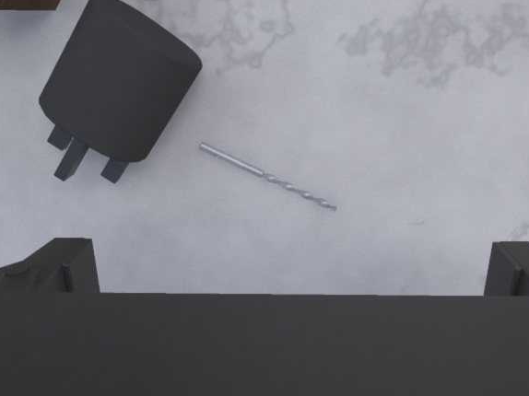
How far away from the fingertips is the charger? In mm, please.
80
Measure how far the drill bit is from the gripper's fingertips. In mm, please.
72
left shift needed to align gripper with pixel [55, 76]? (Y/N)
Y.
